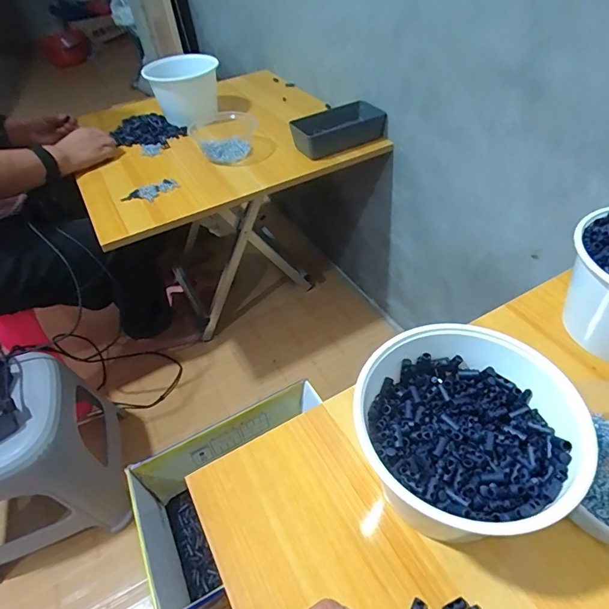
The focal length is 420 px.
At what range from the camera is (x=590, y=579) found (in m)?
0.336

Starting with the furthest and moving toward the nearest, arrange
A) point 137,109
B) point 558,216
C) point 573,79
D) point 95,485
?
point 137,109, point 95,485, point 558,216, point 573,79

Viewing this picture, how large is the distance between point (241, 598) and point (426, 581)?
0.492 feet

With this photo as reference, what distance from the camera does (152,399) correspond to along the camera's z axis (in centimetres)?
109.9

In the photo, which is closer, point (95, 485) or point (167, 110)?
point (95, 485)

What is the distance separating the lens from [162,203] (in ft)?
3.209

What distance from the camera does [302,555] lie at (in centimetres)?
36.3

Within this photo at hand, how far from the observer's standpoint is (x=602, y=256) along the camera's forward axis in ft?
1.428

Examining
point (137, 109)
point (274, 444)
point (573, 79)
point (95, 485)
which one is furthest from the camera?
point (137, 109)

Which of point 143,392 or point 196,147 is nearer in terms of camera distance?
point 196,147

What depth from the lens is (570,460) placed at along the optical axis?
30.6 cm

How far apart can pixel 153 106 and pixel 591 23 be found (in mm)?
956

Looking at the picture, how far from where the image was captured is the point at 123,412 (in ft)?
3.469

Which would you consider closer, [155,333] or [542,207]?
[542,207]

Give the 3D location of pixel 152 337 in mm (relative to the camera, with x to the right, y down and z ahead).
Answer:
(-402, 86, 1118)

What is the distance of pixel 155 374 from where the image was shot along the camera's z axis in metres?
1.126

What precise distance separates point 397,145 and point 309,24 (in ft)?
1.313

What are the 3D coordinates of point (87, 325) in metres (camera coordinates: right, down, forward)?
(-0.549, 0.053, 1.075)

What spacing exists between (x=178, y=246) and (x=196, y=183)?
0.309m

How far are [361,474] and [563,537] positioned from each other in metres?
0.174

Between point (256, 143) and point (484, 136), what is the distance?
1.483 feet

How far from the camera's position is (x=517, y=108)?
606 millimetres

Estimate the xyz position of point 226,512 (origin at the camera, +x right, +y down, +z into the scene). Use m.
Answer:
(-0.072, 0.191, 0.391)
